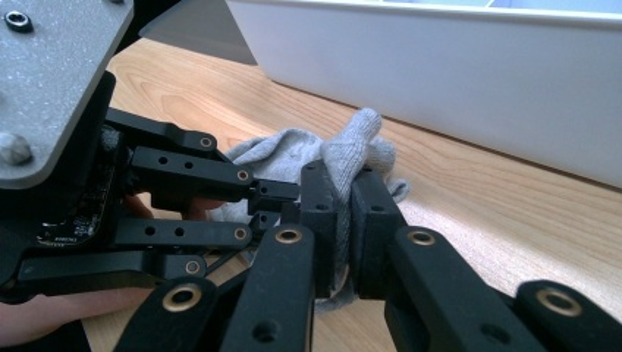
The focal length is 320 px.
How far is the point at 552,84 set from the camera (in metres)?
0.121

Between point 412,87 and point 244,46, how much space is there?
0.738 ft

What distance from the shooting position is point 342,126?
21.6 cm

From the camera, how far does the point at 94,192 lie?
113 mm

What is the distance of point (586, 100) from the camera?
117mm

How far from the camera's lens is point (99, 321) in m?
0.175

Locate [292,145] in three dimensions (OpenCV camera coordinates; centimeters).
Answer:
(-1.0, -1.8, 18.8)

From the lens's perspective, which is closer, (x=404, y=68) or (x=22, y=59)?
(x=22, y=59)

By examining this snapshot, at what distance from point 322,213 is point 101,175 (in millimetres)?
92

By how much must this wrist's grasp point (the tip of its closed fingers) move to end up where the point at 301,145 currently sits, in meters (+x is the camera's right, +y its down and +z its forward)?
(-0.014, -0.024, 0.076)

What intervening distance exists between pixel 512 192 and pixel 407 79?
0.252 feet

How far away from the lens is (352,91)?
20.9cm

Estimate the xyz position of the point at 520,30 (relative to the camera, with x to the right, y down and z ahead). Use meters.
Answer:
(0.075, -0.052, 0.113)

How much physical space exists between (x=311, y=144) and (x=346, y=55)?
56 mm

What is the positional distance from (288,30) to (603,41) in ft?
0.516

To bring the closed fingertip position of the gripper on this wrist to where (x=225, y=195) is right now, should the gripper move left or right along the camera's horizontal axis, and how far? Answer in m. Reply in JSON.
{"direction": "left", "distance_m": 0.048}

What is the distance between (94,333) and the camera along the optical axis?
0.562 ft

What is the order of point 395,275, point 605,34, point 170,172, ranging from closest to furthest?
point 395,275, point 605,34, point 170,172

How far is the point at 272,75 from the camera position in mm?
267

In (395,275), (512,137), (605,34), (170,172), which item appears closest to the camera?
(395,275)

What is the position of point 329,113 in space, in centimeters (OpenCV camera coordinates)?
(1.4, -4.5, 22.9)

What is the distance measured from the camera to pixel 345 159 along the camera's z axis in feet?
0.300

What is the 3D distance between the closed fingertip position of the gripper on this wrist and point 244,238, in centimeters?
4.3

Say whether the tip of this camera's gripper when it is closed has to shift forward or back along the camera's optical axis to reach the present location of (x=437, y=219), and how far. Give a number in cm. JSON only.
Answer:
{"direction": "forward", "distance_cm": 4.3}

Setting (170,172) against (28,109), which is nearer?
(28,109)

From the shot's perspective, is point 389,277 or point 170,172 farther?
point 170,172

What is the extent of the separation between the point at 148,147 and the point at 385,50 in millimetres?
123
